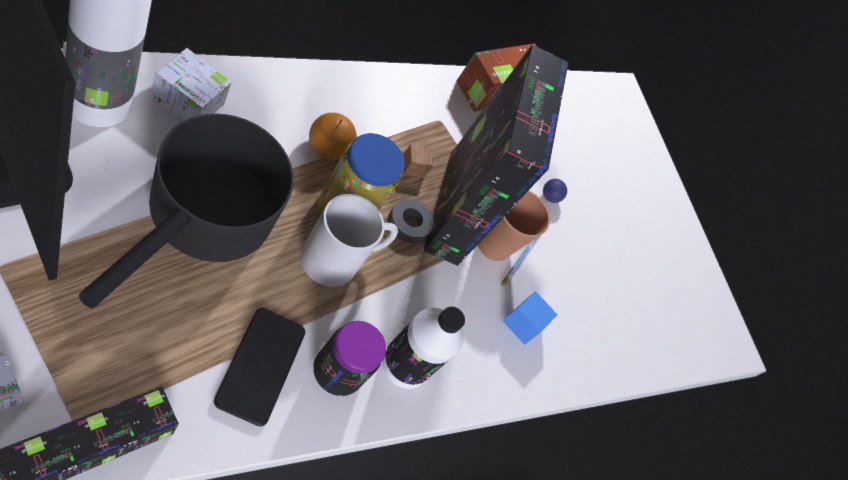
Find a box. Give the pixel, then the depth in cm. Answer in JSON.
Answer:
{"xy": [499, 156], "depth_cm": 104.7}

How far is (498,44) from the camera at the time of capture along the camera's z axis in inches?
116.65

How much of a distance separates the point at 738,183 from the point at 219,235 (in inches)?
99.37

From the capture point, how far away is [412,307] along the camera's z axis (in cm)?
118.3

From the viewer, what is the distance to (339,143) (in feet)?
3.940

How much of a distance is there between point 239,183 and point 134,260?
0.257 meters

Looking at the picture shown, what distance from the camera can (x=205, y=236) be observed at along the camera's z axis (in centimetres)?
103.7

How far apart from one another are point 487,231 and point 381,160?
0.590 feet

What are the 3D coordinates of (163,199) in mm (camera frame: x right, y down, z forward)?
(-316, -49, 1026)

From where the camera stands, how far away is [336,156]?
3.988ft

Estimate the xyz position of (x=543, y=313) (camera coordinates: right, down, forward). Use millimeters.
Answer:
(171, 105, 1208)

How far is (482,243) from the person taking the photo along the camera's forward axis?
4.147ft

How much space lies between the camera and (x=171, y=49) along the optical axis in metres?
2.403

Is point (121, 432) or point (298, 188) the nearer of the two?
point (121, 432)

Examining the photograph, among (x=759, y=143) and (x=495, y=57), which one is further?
(x=759, y=143)

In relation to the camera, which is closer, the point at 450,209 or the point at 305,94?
the point at 450,209

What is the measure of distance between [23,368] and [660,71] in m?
2.797

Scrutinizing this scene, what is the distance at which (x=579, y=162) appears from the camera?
1455 mm
